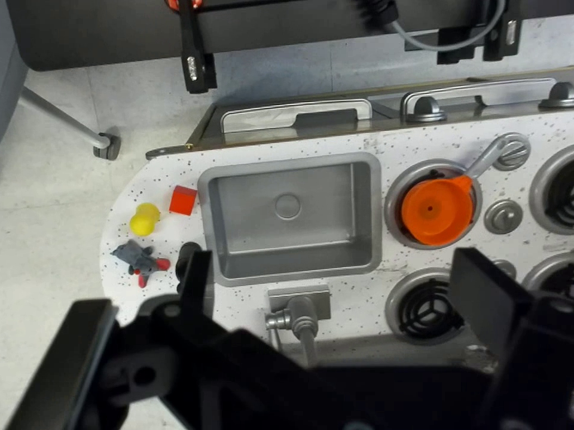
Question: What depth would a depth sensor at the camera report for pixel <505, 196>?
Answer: Close to 0.634 m.

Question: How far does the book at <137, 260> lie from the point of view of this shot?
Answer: This photo doesn't show any book.

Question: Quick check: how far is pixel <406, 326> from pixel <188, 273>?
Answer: 0.607 m or so.

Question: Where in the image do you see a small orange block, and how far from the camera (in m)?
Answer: <183, 200>, 0.569 m

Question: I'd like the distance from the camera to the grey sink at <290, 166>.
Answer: 0.606 m, roughly.

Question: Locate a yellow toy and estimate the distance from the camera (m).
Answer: <144, 218>, 0.598 m

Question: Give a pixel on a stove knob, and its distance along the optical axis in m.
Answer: <517, 156>, 0.607 m

